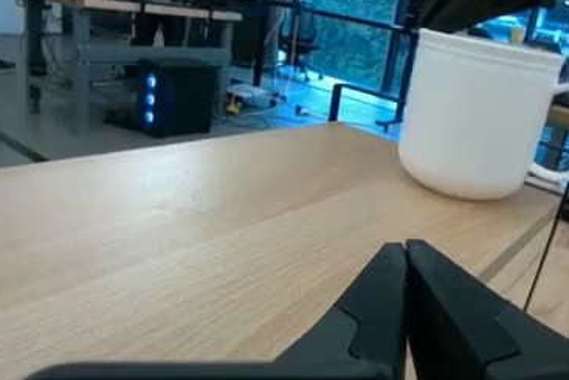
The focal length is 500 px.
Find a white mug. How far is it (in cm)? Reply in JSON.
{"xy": [482, 92], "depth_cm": 26.2}
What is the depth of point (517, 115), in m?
0.27
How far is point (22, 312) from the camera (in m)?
0.15
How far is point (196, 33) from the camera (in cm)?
357.6
